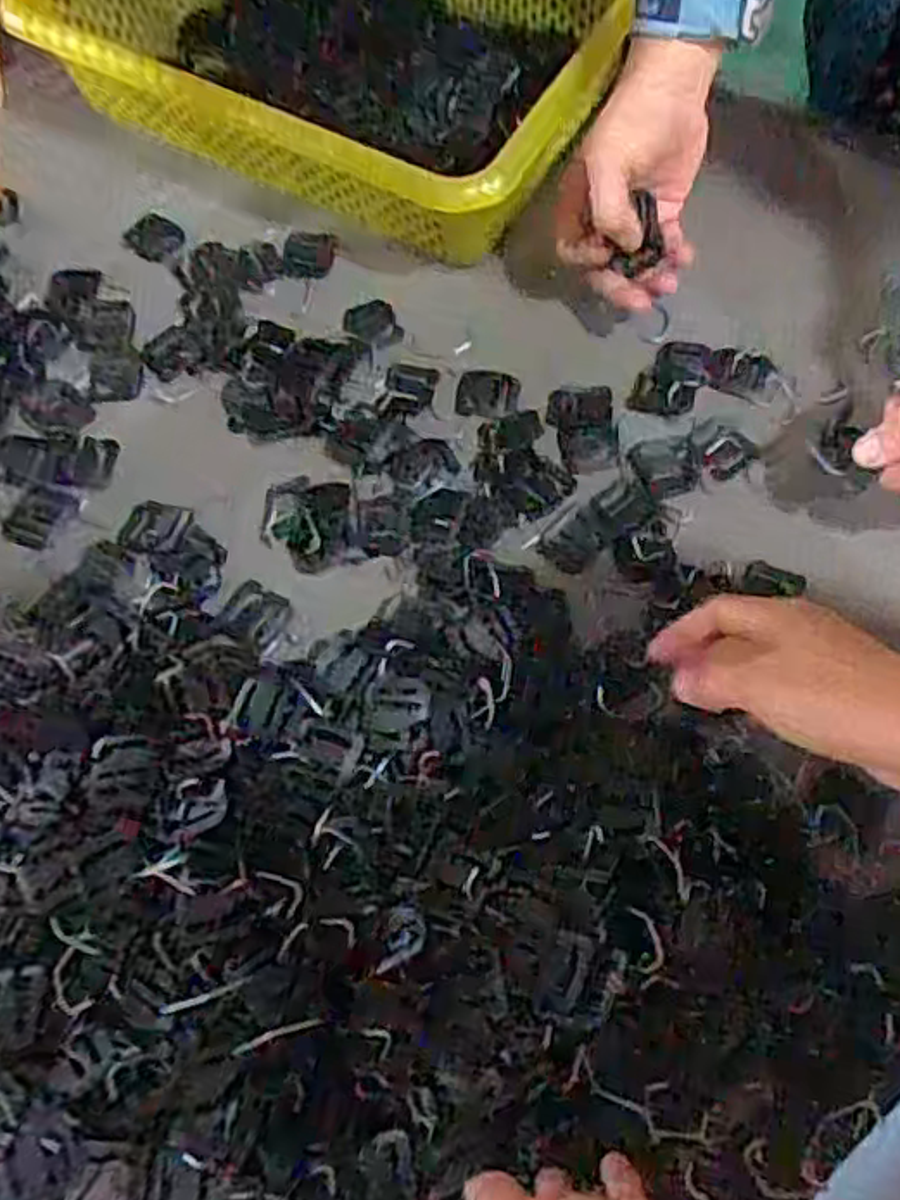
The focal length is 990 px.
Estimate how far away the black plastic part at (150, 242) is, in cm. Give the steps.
Edges: (131, 224), (178, 255)
Real size ≈ 3.6 cm
Apparent size = √((178 − 131)² + (255 − 224)²) = 56 px
Depth = focal length × real size ÷ apparent size = 990 × 3.6 ÷ 56 = 63.6 cm
